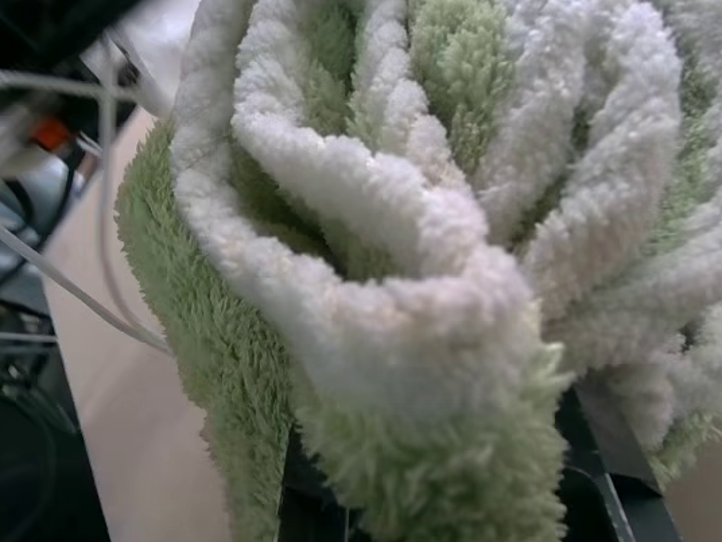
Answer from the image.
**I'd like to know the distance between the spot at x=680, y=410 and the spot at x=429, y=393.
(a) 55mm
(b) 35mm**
a

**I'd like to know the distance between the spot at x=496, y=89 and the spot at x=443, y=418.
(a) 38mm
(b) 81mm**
a

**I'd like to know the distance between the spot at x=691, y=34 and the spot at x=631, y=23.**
14mm

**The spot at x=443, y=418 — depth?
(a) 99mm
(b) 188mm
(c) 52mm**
c

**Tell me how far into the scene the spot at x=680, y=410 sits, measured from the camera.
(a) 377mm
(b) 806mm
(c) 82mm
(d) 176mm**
c

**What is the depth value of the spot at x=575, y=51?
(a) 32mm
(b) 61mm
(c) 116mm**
b

